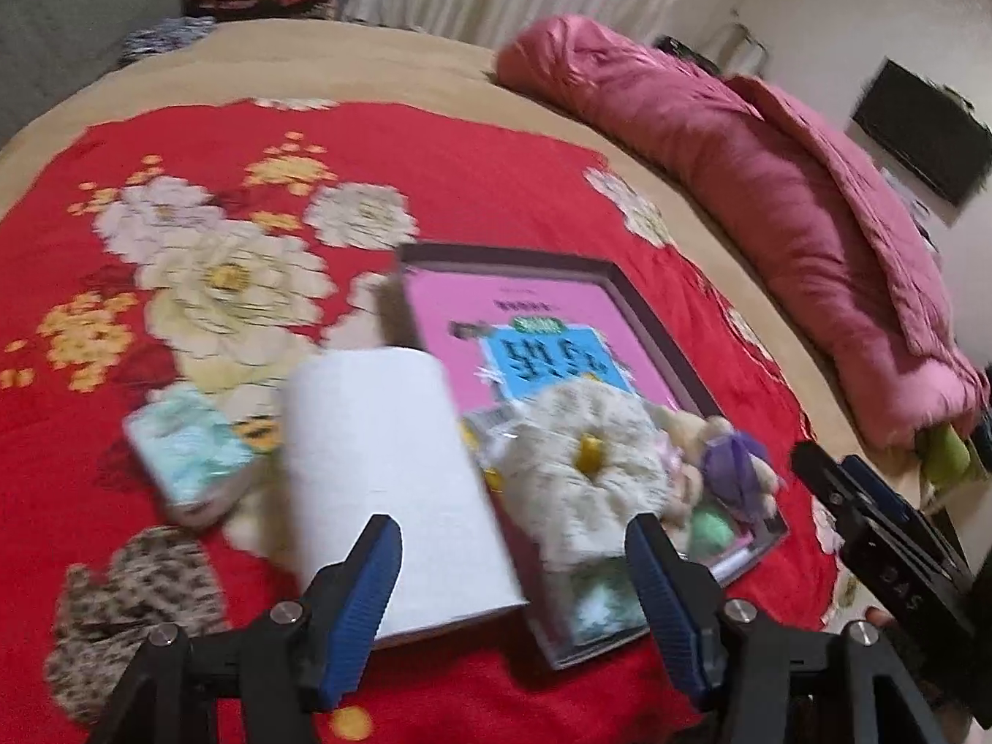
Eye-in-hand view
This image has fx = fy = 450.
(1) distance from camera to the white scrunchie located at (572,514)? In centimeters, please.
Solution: 18.8 centimeters
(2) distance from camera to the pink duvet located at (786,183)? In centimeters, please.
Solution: 60.9 centimeters
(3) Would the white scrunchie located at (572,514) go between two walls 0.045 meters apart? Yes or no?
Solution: No
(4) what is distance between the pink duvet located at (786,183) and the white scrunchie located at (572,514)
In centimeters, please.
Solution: 75.2 centimeters
